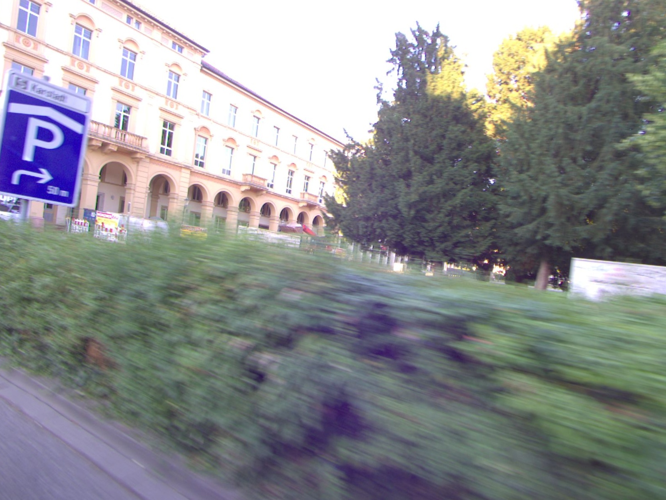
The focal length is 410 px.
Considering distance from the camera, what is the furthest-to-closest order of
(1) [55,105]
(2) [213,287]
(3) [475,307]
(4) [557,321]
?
(1) [55,105] > (2) [213,287] > (4) [557,321] > (3) [475,307]

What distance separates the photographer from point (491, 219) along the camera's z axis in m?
21.7

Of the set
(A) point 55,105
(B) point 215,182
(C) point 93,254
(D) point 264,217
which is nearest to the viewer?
(C) point 93,254

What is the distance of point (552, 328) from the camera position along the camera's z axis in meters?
1.94

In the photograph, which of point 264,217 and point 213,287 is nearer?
point 213,287

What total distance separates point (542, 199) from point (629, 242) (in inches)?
127

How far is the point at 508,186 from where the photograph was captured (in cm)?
1621

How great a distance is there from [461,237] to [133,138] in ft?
90.4

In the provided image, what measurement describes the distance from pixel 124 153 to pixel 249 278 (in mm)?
35179

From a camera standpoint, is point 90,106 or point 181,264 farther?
point 90,106

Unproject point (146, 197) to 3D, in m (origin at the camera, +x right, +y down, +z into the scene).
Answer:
(-15.33, -4.14, 35.02)

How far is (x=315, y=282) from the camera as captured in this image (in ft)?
7.52

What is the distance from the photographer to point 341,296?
7.48 feet

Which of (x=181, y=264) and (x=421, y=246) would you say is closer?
(x=181, y=264)

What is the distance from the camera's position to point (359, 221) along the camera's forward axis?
19.6m

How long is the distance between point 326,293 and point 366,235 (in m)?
17.5

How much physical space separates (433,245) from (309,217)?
117ft

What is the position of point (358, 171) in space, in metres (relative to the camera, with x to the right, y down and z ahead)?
(1.19, -3.47, 19.04)

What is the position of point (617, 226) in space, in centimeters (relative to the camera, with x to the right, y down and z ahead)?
(941, -77, 1308)

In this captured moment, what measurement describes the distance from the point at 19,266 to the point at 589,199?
1470 cm

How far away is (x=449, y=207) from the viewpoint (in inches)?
706

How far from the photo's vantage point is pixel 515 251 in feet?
59.9

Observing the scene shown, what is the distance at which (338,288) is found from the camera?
7.75 feet
